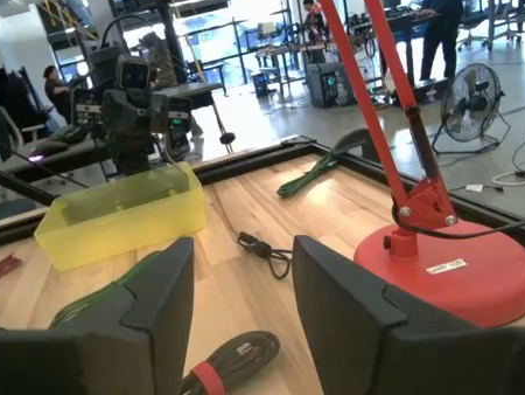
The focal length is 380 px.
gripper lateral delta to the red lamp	8.1 in right
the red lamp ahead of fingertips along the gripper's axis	6.7 in
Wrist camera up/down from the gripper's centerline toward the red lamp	Down
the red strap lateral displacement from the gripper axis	0.6 in left
